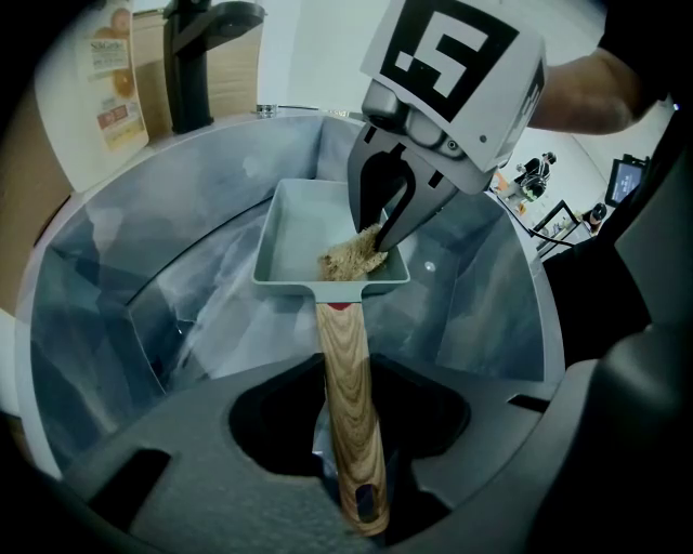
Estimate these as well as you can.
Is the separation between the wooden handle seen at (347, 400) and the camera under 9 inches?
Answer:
yep
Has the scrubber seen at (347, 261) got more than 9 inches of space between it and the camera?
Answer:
nope
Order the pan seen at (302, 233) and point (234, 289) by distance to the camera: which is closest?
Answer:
point (234, 289)
